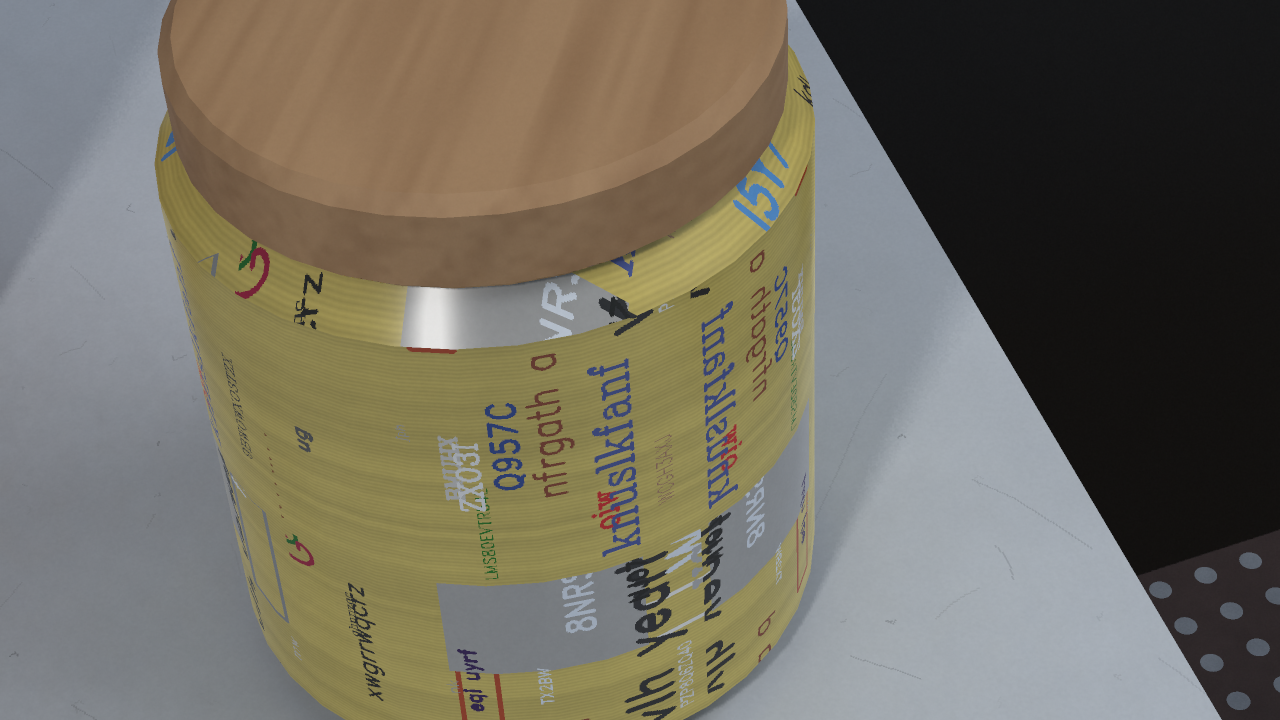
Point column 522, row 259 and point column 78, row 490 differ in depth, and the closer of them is point column 522, row 259.
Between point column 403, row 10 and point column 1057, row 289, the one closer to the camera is point column 403, row 10.
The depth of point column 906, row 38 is 106.9 centimetres.
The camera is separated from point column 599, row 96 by 31.2 centimetres.
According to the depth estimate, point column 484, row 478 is 32.5 centimetres from the camera.
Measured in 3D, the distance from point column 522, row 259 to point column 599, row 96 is 2.3 centimetres.
